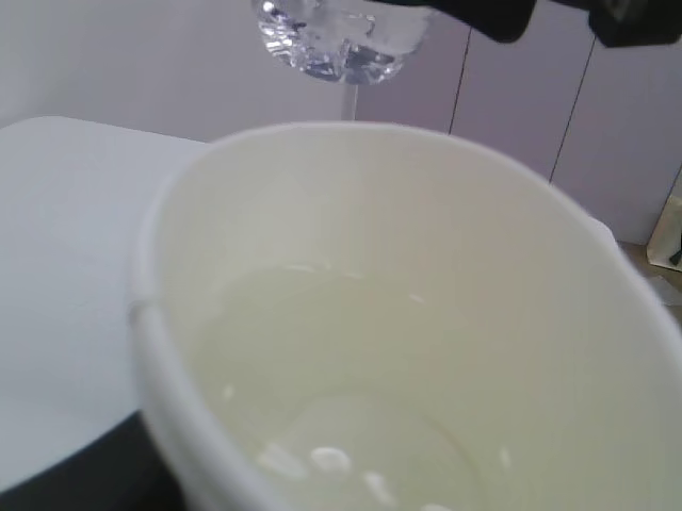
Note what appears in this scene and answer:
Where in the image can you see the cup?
(426, 267)

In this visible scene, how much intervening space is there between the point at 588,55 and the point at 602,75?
0.075 metres

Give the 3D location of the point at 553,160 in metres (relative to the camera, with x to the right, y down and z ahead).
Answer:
(0.696, -0.256, 1.727)

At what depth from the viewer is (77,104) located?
583mm

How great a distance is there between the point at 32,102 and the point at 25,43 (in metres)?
0.058

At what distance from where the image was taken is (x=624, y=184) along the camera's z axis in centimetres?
173.7

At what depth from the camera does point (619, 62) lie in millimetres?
1559

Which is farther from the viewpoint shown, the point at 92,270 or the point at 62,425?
the point at 92,270

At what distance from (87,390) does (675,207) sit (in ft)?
6.268

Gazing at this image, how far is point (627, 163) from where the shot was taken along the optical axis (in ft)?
5.585

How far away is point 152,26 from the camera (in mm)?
650

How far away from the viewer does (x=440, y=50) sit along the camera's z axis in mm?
1593

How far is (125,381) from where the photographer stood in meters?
0.249

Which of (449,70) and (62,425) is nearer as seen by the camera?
(62,425)

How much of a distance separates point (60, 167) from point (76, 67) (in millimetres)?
178

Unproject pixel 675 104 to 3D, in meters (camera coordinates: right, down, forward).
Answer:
(1.007, -0.402, 1.595)

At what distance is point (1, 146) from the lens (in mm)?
468
